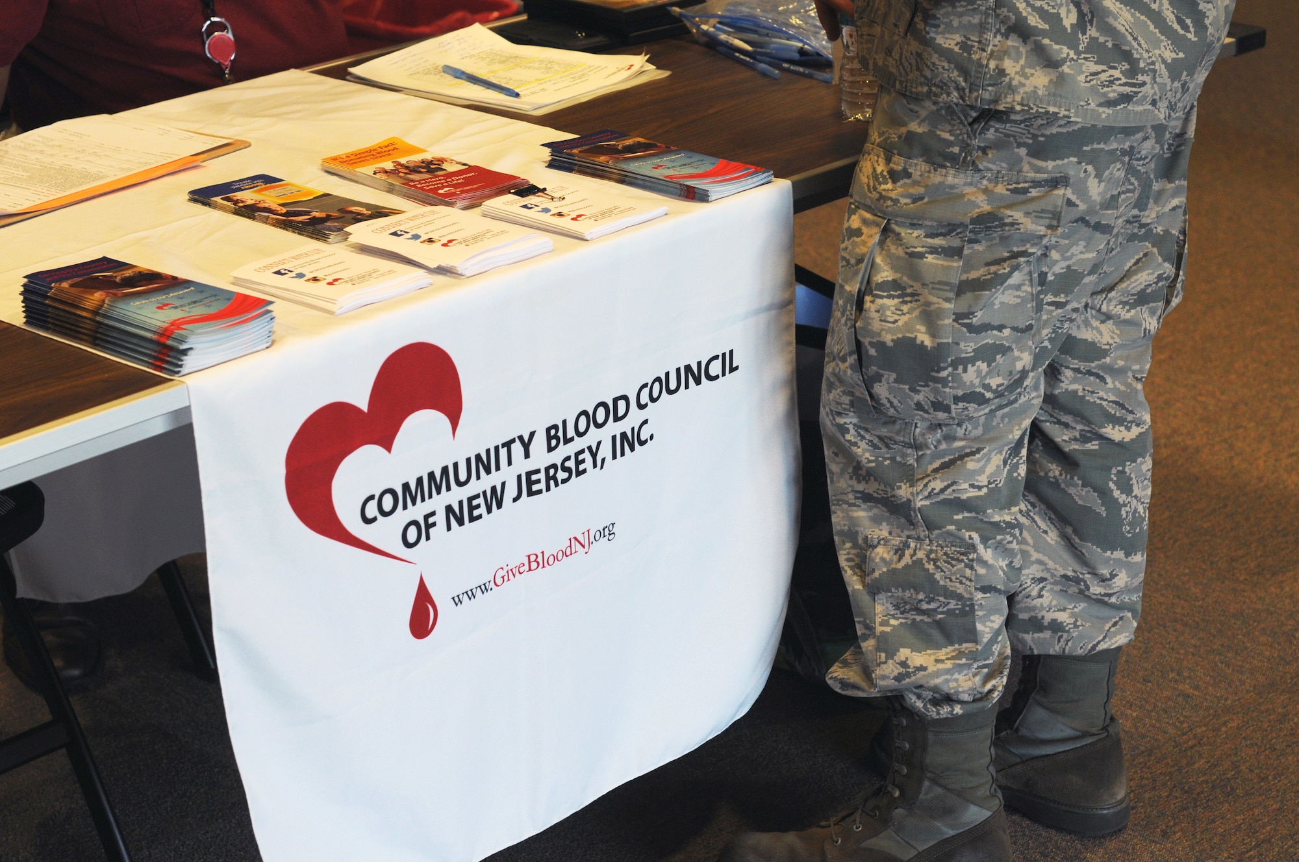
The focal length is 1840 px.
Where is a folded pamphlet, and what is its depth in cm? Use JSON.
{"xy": [147, 314], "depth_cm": 151.6}
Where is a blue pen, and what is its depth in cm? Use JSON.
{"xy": [479, 80], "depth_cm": 219.0}
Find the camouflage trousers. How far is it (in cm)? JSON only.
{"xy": [997, 391], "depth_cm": 175.5}
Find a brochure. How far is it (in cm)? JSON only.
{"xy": [653, 165], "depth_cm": 183.4}
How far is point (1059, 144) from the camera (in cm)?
167.3
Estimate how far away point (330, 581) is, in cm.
160.6
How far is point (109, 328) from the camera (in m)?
1.535
